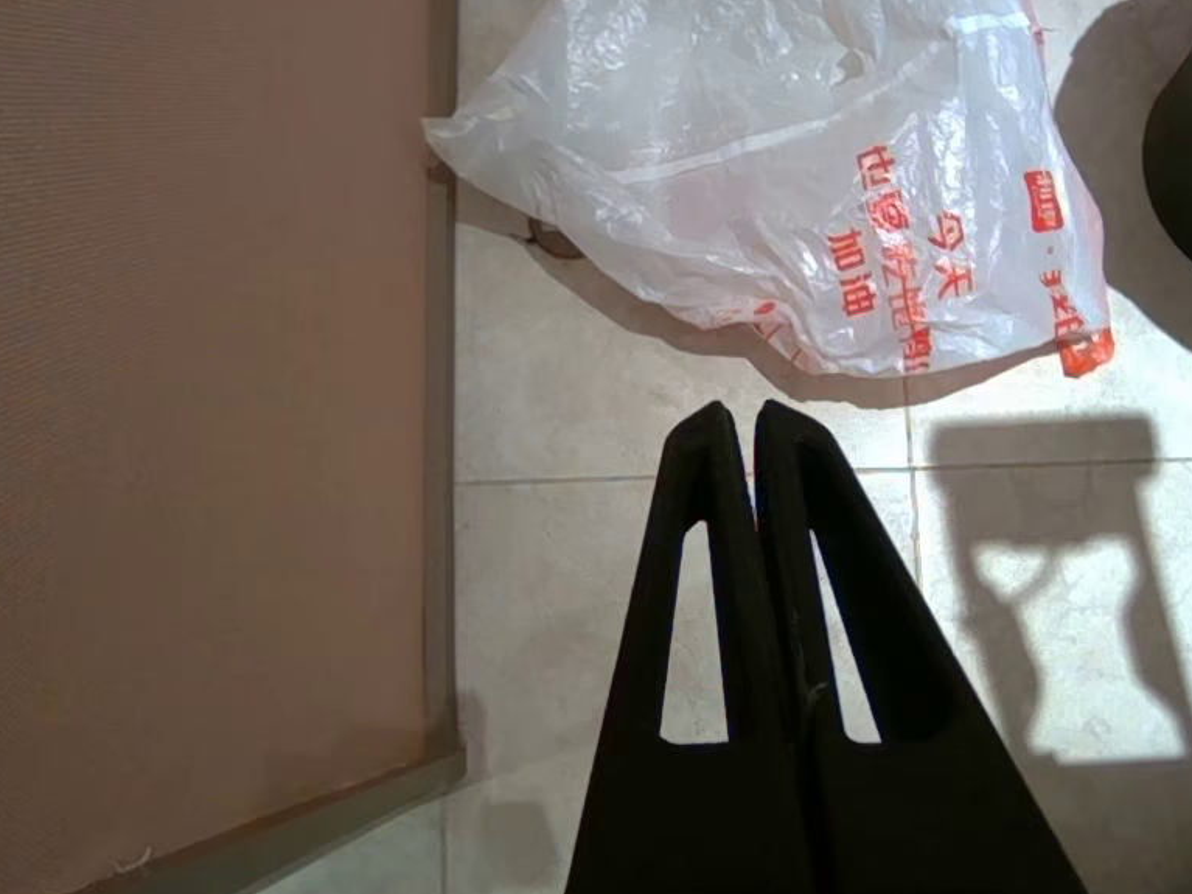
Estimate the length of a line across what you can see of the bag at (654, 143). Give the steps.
True size ≈ 37.7 cm
Edge pixels: (431, 143), (1060, 143)
Apparent size = 1060 - 431 = 629 px
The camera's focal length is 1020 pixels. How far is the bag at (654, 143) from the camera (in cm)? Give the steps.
Distance from the camera = focal length × true size / apparent size = 1020 × 37.7 / 629 = 61.1 cm
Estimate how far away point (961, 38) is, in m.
0.581
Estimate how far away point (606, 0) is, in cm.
66.9
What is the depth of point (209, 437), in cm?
38.5
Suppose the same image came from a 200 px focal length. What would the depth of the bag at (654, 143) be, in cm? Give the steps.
Distance from the camera = focal length × true size / apparent size = 200 × 37.7 / 629 = 12.0 cm
